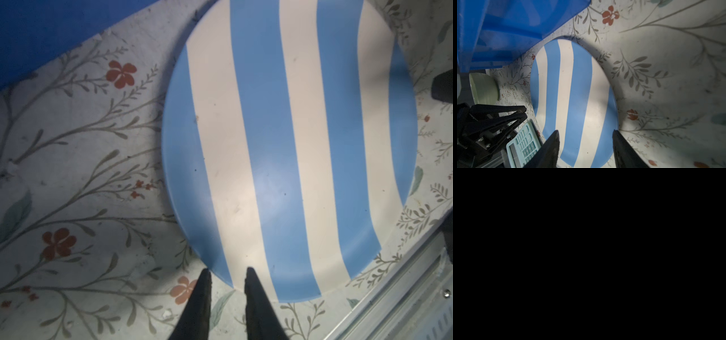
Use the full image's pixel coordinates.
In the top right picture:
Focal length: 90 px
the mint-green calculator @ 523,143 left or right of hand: Left
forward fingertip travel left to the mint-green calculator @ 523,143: 10.3 centimetres
